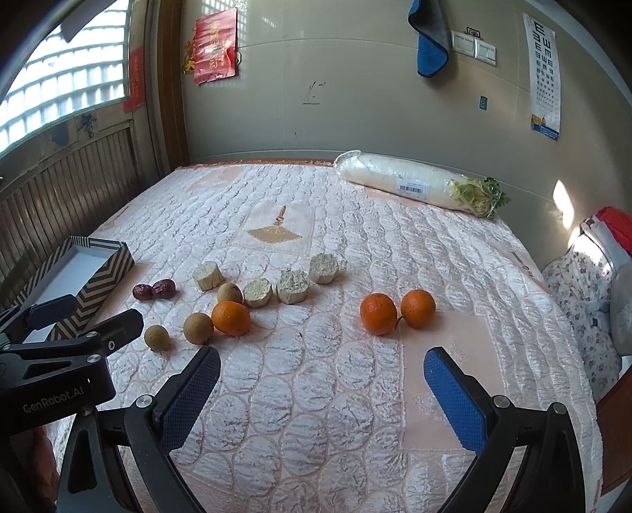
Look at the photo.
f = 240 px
Perspective aside, which is smaller, the plastic-wrapped white radish or the orange seen at (378, 312)?
=> The orange.
From where the camera sits, is the plastic-wrapped white radish closer or farther than the orange seen at (378, 312)?
=> Farther.
Is the orange seen at (378, 312) located up or down from the plastic-wrapped white radish, as seen in the picture?
=> Down.
